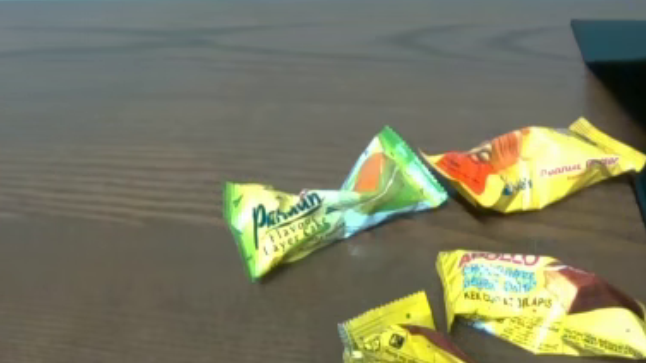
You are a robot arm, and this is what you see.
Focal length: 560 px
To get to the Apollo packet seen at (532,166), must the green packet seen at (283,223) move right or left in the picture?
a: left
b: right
b: right
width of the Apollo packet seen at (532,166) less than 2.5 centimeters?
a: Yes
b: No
b: No
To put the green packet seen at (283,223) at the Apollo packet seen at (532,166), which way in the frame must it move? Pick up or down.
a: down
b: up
b: up
